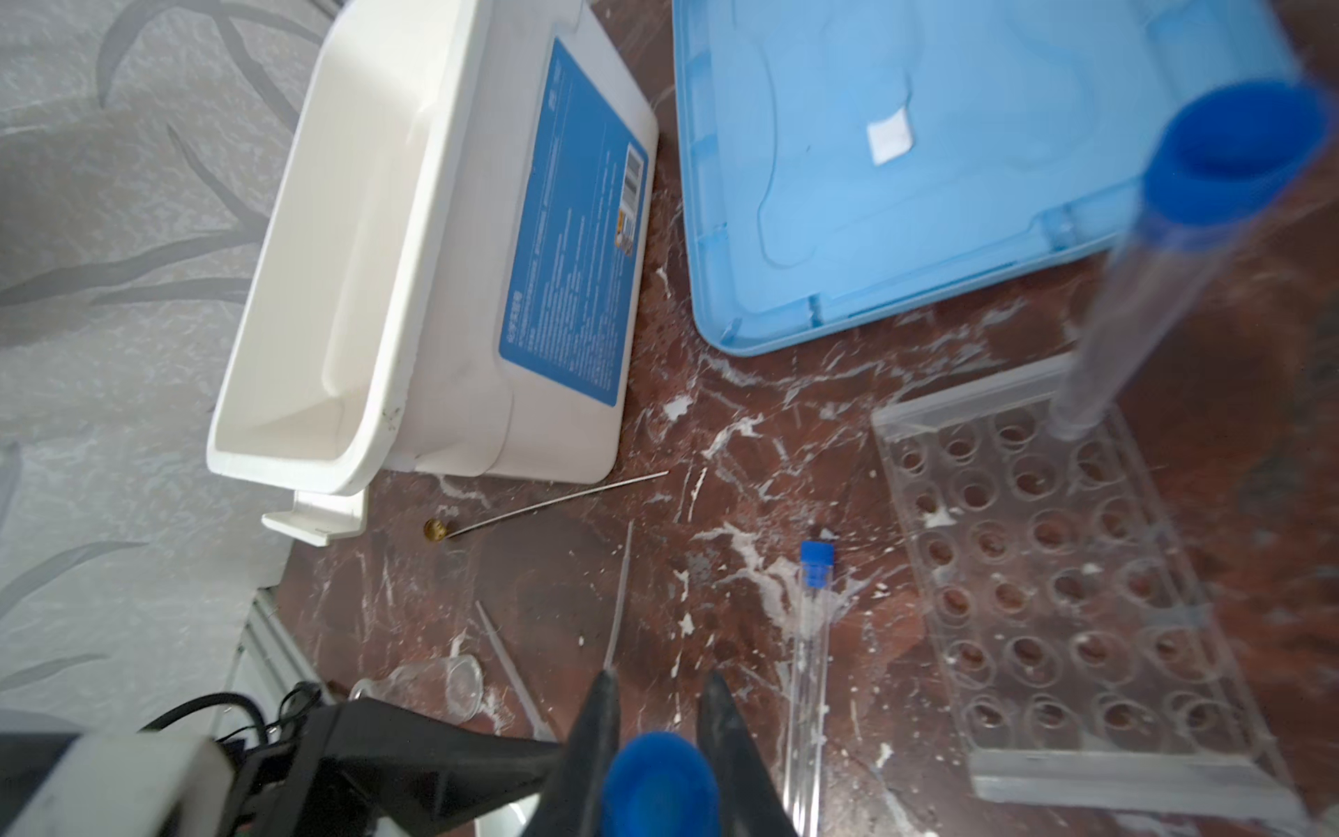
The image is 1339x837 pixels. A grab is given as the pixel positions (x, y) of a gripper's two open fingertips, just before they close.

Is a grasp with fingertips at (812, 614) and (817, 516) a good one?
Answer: Yes

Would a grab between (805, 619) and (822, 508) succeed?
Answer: Yes

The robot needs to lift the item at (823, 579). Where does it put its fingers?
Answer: [[812, 603], [822, 527]]

